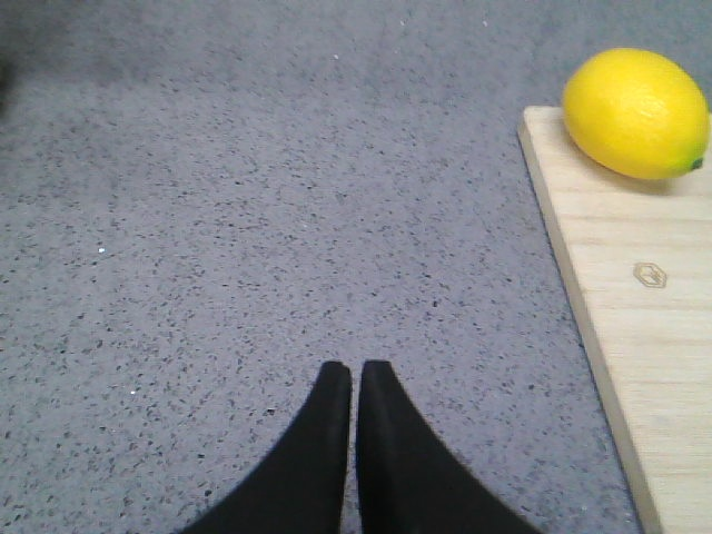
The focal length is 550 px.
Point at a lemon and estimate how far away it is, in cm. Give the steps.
Position in the image: (636, 111)
Opposite edges: (635, 49), (635, 177)
Size in pixels = 177 - 49 = 128 px
Physical size: about 7.2 cm
Depth = focal length * physical size / size in pixels = 550 * 7.2 / 128 = 30.9 cm
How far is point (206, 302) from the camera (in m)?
0.29
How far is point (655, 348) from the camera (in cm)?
26.6
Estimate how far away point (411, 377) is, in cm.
26.9
